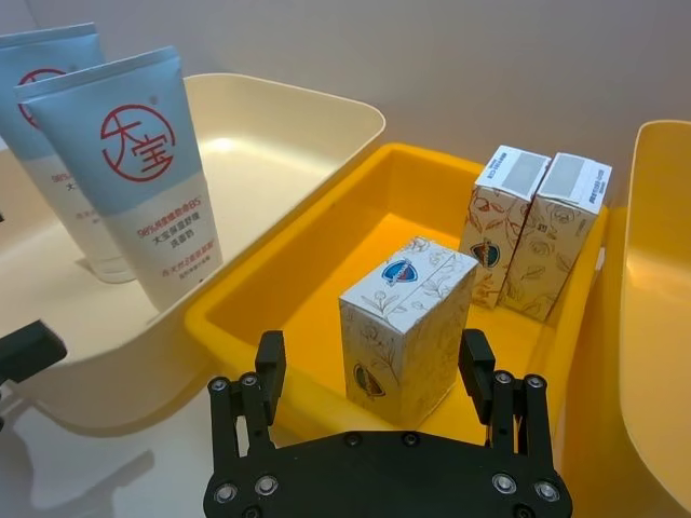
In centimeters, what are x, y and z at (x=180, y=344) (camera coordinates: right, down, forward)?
(-9.1, 4.7, 23.1)

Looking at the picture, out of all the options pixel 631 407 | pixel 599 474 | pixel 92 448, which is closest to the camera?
pixel 599 474

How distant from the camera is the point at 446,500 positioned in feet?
0.342

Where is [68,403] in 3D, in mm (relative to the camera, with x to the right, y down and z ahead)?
(-142, 73, 214)

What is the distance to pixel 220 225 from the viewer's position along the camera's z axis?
0.398 meters

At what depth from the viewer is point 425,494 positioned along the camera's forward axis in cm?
10.6

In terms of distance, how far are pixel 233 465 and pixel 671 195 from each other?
1.191ft

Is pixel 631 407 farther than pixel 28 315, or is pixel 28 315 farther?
pixel 28 315

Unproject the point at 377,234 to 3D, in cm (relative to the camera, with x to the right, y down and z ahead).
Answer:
(2.7, -2.2, 38.1)

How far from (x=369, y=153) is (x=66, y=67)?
0.702 feet

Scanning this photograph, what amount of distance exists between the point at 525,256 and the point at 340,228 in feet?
0.433

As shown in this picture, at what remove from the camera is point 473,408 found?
0.258m

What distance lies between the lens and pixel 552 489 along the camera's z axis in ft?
0.352

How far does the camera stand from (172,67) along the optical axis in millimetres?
217

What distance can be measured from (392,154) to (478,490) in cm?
29.3

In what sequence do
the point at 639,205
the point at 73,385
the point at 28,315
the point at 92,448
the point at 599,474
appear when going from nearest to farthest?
1. the point at 599,474
2. the point at 73,385
3. the point at 92,448
4. the point at 28,315
5. the point at 639,205

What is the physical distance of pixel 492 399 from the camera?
141 mm

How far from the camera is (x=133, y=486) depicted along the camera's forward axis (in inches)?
8.84

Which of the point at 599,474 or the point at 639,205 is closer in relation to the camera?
the point at 599,474

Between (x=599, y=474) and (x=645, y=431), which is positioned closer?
(x=599, y=474)

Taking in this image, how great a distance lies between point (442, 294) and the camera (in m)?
0.187

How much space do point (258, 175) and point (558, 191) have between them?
0.309m

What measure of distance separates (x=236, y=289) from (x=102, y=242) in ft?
0.458
